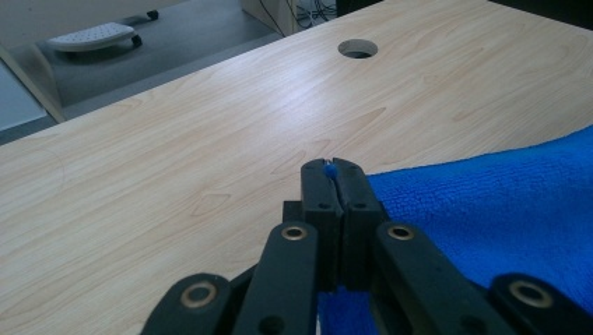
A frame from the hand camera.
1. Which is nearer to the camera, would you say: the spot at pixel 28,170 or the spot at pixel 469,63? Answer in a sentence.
Measured from the camera, the closer of the spot at pixel 28,170 and the spot at pixel 469,63 is the spot at pixel 28,170.
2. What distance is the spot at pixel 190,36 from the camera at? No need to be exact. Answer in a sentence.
The distance from the camera to the spot at pixel 190,36 is 165 cm.
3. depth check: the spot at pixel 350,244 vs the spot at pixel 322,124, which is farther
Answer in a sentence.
Of the spot at pixel 350,244 and the spot at pixel 322,124, the more remote from the camera is the spot at pixel 322,124.
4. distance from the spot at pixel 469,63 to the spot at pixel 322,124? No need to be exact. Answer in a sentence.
The distance of the spot at pixel 469,63 from the spot at pixel 322,124 is about 20 cm.
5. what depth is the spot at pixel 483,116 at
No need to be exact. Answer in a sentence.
Looking through the camera, the spot at pixel 483,116 is about 28 cm away.
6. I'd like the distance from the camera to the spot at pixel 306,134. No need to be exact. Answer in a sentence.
Along the camera's viewing axis, the spot at pixel 306,134 is 28 cm out.
